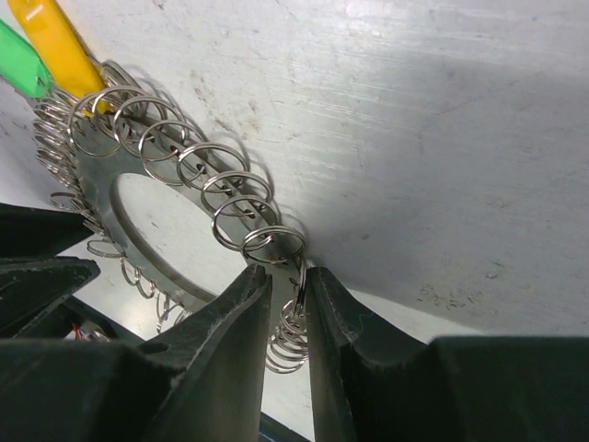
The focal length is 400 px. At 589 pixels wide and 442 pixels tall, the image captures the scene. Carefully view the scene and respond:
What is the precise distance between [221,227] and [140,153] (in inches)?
1.62

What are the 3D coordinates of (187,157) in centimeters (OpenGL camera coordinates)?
(-3.7, 2.2, -13.7)

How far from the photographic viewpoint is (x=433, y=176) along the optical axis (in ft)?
0.316

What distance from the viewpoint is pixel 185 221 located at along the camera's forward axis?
0.180 meters

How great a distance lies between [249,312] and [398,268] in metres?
0.051

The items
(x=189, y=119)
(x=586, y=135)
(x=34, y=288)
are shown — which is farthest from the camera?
(x=34, y=288)

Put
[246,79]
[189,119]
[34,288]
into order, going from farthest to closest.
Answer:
[34,288]
[189,119]
[246,79]

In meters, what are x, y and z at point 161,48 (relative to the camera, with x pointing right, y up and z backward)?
(-0.039, 0.050, -0.116)

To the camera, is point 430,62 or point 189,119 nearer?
point 430,62

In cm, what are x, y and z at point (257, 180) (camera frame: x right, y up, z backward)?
(-1.2, 1.3, -13.1)

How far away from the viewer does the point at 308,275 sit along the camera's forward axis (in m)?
0.141

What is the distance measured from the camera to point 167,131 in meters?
0.137

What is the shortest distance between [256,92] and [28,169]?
8.29 inches

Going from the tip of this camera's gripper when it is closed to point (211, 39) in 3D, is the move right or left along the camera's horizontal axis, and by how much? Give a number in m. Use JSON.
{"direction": "left", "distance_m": 0.019}

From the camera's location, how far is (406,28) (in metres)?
0.077

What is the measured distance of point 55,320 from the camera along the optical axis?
477 mm

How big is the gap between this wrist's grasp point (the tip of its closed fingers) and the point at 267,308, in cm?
1.6

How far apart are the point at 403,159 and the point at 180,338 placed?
6.5 centimetres

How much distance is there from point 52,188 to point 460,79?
0.818 ft

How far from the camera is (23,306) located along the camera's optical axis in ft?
0.671

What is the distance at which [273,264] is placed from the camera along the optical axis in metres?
0.156

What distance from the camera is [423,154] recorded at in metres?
0.094

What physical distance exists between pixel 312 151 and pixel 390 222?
0.099 feet

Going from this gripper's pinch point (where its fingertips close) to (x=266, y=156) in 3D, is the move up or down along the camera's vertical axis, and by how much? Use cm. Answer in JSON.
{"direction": "up", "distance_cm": 3.8}

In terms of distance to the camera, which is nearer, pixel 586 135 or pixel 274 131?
pixel 586 135

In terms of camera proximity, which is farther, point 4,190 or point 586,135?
point 4,190

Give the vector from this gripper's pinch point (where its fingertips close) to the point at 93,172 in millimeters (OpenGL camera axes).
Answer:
(-91, 41, -36)
